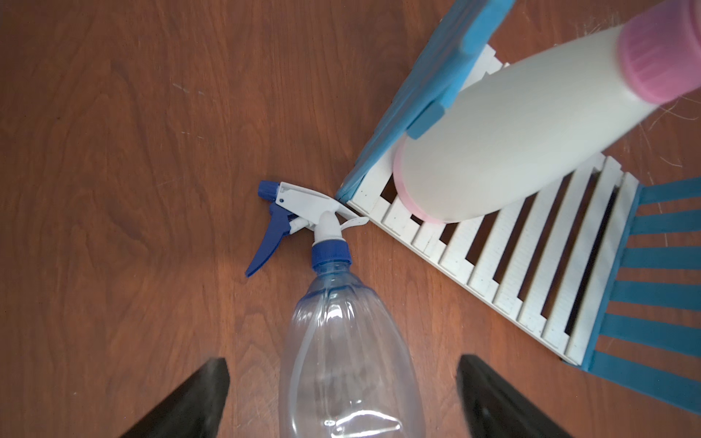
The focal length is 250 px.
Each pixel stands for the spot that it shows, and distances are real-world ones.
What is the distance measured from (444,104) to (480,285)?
0.634 feet

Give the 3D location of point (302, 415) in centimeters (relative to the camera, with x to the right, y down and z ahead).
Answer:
(-2.5, 10.3, 14.3)

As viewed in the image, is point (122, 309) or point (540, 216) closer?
point (122, 309)

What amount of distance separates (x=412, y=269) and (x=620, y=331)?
20.1cm

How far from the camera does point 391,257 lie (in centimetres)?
22.6

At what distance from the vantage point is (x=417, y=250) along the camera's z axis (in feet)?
0.721

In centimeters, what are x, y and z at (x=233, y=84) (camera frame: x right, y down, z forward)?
(-9.5, -11.3, 20.9)

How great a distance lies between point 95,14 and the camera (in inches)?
7.54

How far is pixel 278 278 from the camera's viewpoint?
0.204 m

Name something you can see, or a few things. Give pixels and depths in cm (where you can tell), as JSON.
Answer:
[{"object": "wooden floor", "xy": [113, 152], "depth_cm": 18.6}, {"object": "clear bottle", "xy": [329, 315]}]

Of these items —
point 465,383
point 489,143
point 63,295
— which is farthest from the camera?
point 63,295

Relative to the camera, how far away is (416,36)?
0.831ft

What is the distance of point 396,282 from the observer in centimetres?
22.6

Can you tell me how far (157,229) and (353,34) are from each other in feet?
0.780

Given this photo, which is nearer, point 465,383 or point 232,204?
point 465,383

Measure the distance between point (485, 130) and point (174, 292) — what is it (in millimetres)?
232

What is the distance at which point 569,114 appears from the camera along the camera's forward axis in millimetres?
104

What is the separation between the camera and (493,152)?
13.2cm
